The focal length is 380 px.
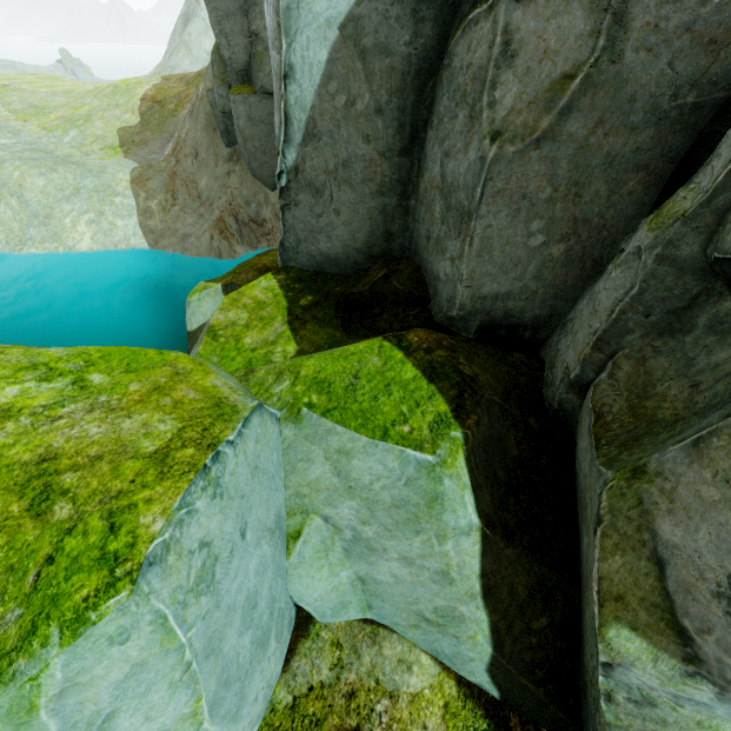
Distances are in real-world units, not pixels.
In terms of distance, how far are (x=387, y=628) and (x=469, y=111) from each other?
211 inches

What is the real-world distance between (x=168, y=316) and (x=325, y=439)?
24.5 meters

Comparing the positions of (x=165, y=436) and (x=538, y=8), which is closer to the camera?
(x=165, y=436)

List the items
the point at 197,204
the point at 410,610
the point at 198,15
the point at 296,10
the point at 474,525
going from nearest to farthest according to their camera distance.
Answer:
the point at 474,525, the point at 410,610, the point at 296,10, the point at 197,204, the point at 198,15

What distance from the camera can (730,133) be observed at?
8.84 feet

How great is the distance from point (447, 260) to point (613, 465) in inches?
124

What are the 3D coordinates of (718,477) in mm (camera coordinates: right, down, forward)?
(1909, 605, 2036)

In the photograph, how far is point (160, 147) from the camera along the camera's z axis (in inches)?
1165

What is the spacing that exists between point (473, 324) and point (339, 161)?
10.2ft

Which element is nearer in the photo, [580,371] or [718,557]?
[718,557]

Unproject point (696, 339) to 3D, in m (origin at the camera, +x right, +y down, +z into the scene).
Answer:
(2.57, -0.20, 2.93)

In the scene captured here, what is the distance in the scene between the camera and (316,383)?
11.2ft

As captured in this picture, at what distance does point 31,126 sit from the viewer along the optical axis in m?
29.8

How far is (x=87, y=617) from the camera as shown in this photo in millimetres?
1564

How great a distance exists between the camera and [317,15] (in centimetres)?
453

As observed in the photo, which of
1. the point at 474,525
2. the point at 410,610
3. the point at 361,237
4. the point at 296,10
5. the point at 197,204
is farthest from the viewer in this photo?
the point at 197,204

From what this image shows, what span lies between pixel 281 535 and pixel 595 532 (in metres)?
2.40

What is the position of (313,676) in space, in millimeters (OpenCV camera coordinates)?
(-421, 2539, 3071)

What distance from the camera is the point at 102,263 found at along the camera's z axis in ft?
77.6

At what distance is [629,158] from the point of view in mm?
3757

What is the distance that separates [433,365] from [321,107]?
158 inches

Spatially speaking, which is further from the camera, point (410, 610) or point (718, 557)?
point (410, 610)

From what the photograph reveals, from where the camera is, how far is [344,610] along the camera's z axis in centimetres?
360
